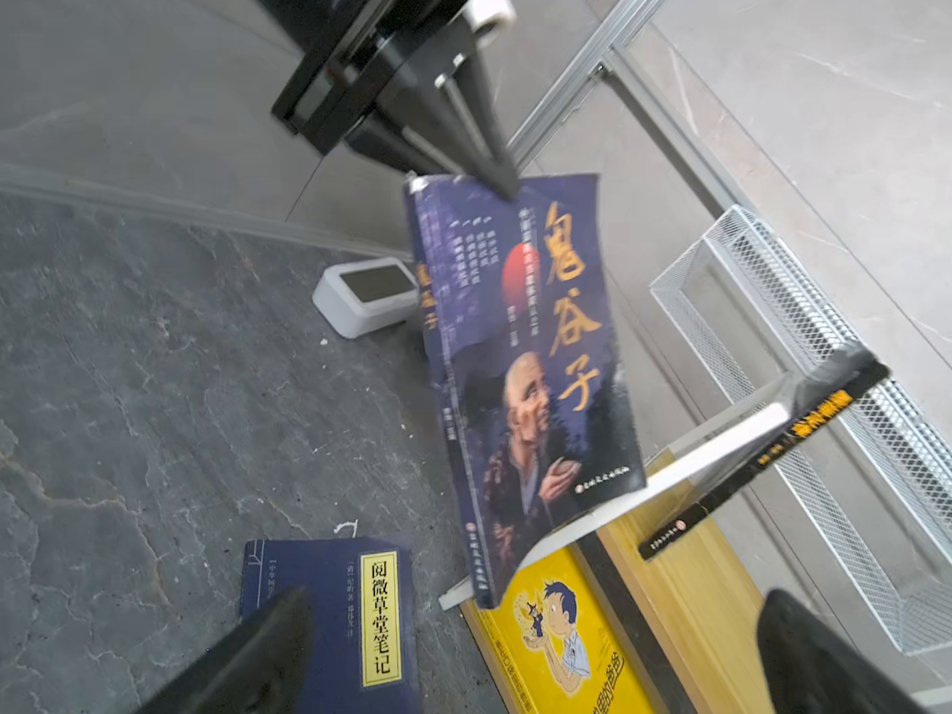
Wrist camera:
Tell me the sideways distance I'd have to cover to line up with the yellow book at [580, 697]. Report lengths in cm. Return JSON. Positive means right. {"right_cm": 4.7}
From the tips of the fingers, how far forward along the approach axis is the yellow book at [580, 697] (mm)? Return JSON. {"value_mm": 189}
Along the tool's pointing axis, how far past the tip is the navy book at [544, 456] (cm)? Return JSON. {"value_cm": 15.9}
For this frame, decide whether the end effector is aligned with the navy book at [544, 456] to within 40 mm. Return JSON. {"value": false}
